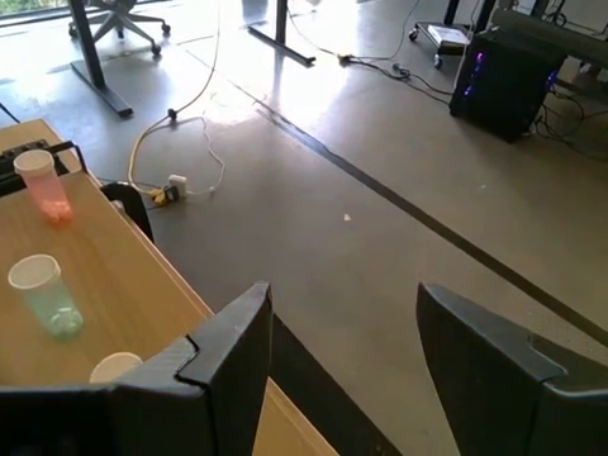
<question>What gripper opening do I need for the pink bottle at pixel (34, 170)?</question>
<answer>Roughly 0.026 m</answer>
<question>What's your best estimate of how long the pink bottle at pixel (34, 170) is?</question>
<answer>Roughly 0.064 m</answer>
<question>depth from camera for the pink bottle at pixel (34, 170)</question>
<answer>Roughly 0.314 m</answer>
